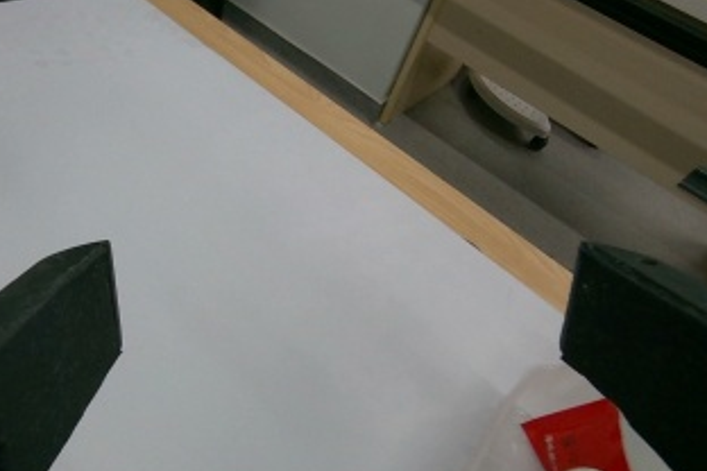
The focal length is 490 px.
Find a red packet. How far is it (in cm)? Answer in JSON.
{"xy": [574, 435], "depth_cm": 31.6}
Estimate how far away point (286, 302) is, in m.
0.373
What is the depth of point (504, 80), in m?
1.372
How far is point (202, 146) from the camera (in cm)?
46.6
